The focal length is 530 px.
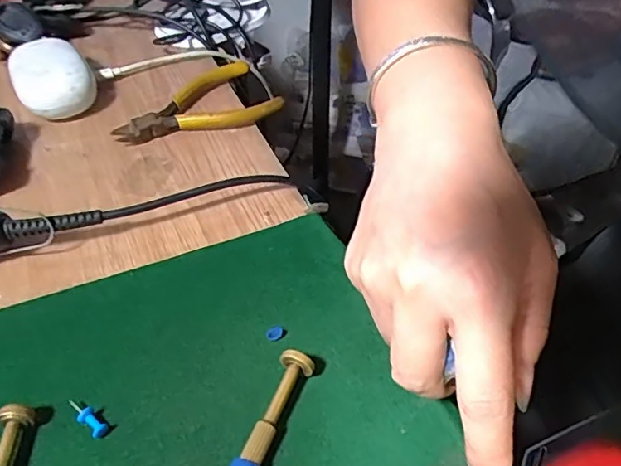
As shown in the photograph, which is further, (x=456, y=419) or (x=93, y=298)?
(x=93, y=298)

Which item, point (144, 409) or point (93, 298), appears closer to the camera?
point (144, 409)

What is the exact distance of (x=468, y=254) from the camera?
17.8 cm

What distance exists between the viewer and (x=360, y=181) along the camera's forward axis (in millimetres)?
1508

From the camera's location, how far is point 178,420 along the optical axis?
9.17 inches

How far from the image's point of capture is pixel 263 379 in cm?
24.5

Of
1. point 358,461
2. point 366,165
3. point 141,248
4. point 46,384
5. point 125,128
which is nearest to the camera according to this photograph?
point 358,461

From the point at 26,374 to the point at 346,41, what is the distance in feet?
4.153

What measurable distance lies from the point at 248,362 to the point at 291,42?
1.306 meters

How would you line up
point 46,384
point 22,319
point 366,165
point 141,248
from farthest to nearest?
point 366,165
point 141,248
point 22,319
point 46,384

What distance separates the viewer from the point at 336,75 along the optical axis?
141.0 cm

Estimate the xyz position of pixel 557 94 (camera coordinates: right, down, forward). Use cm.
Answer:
(49.1, -27.6, 106.0)

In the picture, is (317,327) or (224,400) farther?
(317,327)

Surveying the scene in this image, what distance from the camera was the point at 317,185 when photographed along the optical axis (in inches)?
57.53

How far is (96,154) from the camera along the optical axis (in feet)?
1.214

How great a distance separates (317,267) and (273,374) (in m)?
0.068

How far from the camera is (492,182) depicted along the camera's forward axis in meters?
0.193

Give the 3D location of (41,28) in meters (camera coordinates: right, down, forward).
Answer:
(-0.235, -0.178, 0.465)

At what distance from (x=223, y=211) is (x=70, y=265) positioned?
0.092 meters

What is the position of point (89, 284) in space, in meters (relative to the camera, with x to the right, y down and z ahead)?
(-0.119, 0.028, 0.287)

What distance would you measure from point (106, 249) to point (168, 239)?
1.39 inches

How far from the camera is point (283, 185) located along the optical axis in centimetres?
34.1
